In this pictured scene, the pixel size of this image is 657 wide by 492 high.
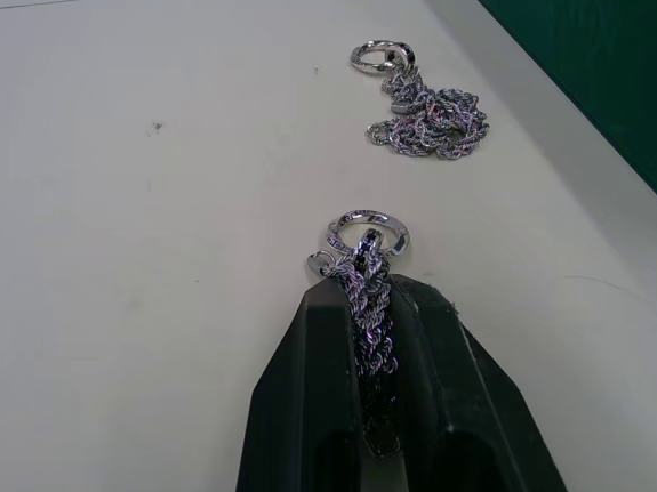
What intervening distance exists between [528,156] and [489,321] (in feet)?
0.197

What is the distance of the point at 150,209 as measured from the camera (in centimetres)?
12.5

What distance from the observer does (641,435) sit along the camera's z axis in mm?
89

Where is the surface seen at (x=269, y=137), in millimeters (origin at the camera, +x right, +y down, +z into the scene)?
(-19, -35, 145)

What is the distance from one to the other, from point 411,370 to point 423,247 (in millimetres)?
56

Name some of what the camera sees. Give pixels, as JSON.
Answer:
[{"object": "silver chain", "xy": [367, 240]}]

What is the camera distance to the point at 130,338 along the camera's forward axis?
104 millimetres

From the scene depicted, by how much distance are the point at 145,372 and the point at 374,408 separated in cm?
5.3

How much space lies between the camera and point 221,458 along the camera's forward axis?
0.292ft

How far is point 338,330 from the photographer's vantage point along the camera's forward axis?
0.071m

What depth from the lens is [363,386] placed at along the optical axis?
0.264 ft

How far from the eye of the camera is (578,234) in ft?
0.395

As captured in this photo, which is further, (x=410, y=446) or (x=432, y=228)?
(x=432, y=228)

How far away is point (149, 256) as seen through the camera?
0.379 ft

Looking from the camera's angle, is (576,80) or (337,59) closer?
(576,80)

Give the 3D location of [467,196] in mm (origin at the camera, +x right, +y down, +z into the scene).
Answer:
(40, -14, 129)

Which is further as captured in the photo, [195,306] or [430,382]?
[195,306]

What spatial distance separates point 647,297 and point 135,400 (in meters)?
0.123
